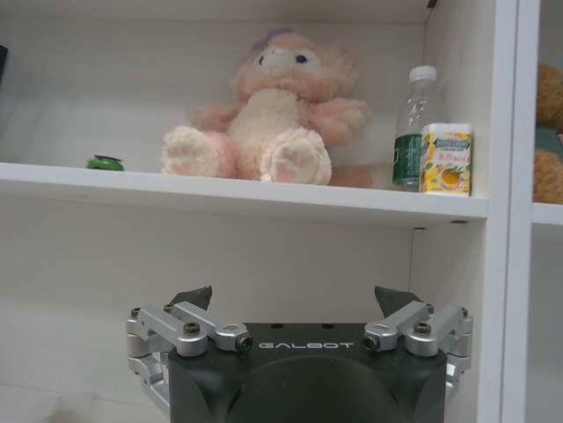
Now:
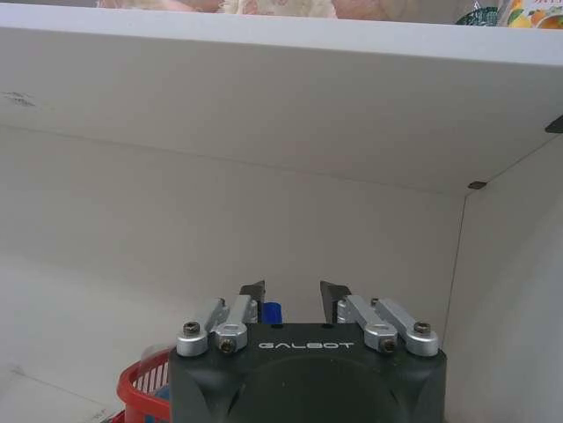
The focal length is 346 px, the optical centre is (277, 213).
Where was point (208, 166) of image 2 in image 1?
[226, 222]
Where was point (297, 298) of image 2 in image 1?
[306, 311]
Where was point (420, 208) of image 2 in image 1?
[384, 240]
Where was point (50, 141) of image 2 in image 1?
[85, 210]
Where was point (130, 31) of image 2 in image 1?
[216, 195]
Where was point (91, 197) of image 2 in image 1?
[131, 254]
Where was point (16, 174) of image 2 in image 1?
[59, 241]
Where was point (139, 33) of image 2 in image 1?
[222, 197]
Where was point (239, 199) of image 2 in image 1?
[254, 245]
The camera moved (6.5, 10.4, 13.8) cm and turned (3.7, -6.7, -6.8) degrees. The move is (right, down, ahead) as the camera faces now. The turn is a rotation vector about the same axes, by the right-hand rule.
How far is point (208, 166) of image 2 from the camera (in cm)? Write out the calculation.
In image 1: (226, 222)
Lens distortion: small
Corrected for the turn = (226, 222) rotated by (-3.7, 6.7, 6.8) degrees = (265, 241)
Shift in y = 241 - 166 = 75 px
Pixels from centre = 241 - 213 = 28 px
Depth = (focal length × move down - pixels from centre × move ahead) / shift = (346 × 10.4 - 28 × 13.8) / 75 = (3598.4 - 386.4) / 75 = 3212 / 75 = 42.8 cm
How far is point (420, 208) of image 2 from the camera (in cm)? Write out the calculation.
In image 1: (384, 240)
Lens distortion: small
Corrected for the turn = (384, 240) rotated by (-3.7, 6.7, 6.8) degrees = (426, 280)
Shift in y = 280 - 208 = 72 px
Pixels from centre = 280 - 213 = 67 px
Depth = (focal length × move down - pixels from centre × move ahead) / shift = (346 × 10.4 - 67 × 13.8) / 72 = (3598.4 - 924.6) / 72 = 2673.8 / 72 = 37.1 cm
